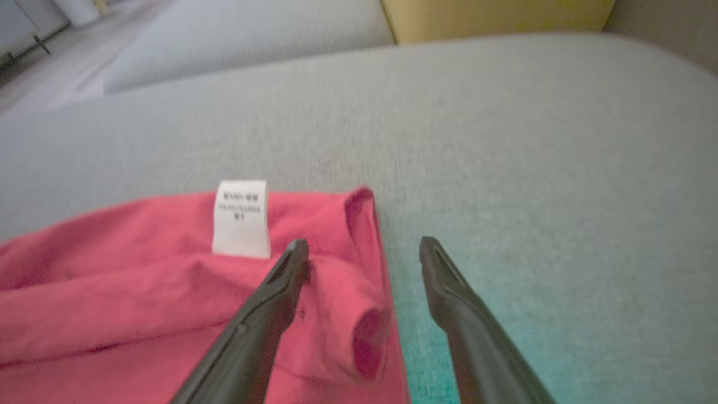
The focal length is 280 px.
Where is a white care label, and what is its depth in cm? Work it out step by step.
Pixel: (240, 239)
Opposite edges: (241, 180), (241, 255)
Span in pixels = 255 − 180 = 75 px
True span ≈ 3.2 cm
Depth = focal length × true span ÷ span in pixels = 280 × 3.2 ÷ 75 = 11.9 cm
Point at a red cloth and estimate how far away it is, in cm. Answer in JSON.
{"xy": [123, 296], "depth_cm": 11.7}
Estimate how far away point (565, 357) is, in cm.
11.2
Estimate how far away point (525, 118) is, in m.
0.200
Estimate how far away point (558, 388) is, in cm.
10.6
